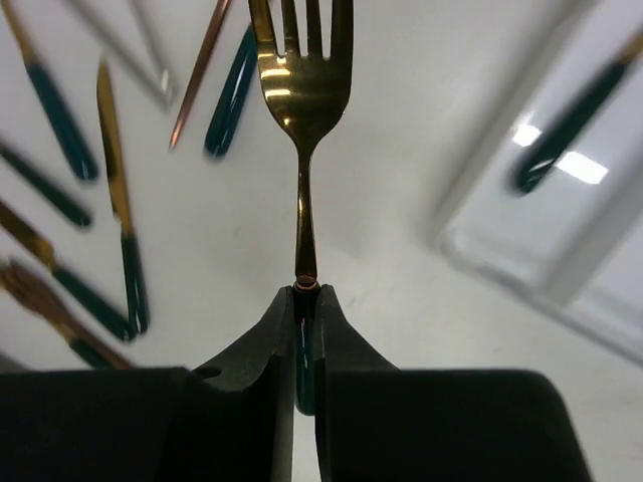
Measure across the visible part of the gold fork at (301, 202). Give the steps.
Real size ≈ 7.1 cm
Opposite edges: (301, 55), (301, 283)
Apparent size = 283 - 55 = 228 px
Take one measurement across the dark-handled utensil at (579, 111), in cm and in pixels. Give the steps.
Real size ≈ 1.4 cm
Opposite edges: (569, 103), (590, 120)
Apparent size = √((590 - 569)² + (120 - 103)²) = 27 px
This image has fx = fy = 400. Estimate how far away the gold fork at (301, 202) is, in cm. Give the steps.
Depth = focal length · real size / apparent size = 400 · 7.1 / 228 = 12.5 cm
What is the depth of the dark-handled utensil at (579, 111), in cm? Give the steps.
Depth = focal length · real size / apparent size = 400 · 1.4 / 27 = 20.7 cm
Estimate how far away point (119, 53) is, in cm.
25.0
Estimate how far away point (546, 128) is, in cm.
22.1
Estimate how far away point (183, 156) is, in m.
0.264
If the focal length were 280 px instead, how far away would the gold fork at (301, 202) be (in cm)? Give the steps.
Depth = focal length · real size / apparent size = 280 · 7.1 / 228 = 8.7 cm
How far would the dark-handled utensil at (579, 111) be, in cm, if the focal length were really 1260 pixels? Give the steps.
Depth = focal length · real size / apparent size = 1260 · 1.4 / 27 = 65.3 cm
